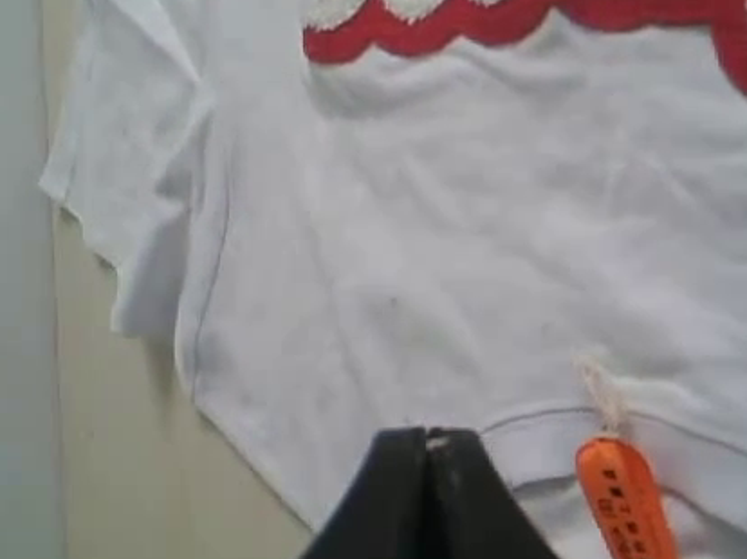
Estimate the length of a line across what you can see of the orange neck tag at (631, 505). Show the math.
Physical size ~ 1.7 cm
Edges: (596, 521), (661, 493)
Size in pixels = sqrt((661 - 596)**2 + (521 - 493)**2) = 71 px
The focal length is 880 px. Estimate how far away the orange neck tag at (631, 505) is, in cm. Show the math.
Depth = focal length * physical size / size in pixels = 880 * 1.7 / 71 = 21.1 cm
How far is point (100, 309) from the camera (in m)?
0.481
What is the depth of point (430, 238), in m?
0.283
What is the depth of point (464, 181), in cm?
27.0
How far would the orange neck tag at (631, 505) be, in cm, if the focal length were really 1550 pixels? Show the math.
Depth = focal length * physical size / size in pixels = 1550 * 1.7 / 71 = 37.1 cm
